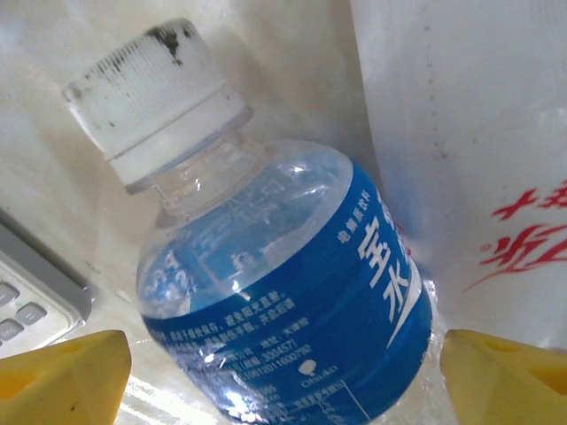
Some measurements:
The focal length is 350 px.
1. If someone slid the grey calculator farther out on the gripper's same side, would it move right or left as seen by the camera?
left
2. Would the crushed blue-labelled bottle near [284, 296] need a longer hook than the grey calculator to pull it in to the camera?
no
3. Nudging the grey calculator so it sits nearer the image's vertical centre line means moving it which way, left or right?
right
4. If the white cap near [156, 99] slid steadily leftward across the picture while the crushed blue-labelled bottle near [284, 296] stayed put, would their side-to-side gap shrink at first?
no
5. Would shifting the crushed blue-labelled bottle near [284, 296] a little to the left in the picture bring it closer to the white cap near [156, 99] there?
yes
